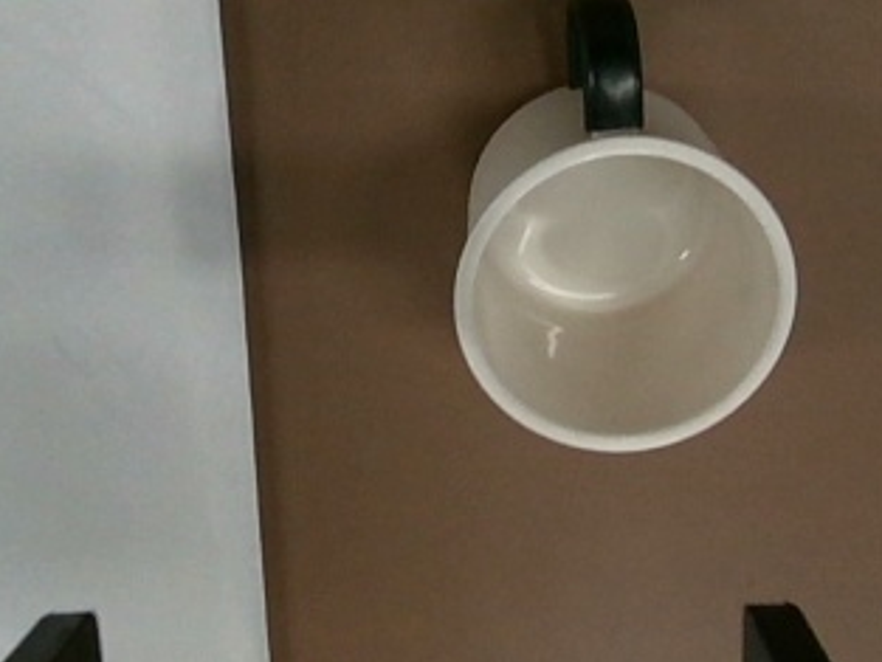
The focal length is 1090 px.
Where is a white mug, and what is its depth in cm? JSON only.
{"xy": [624, 291], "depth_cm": 39.1}
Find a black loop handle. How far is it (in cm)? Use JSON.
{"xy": [598, 18], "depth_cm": 30.3}
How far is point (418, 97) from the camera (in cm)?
36.9
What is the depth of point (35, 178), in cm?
37.5
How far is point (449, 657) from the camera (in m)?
0.456
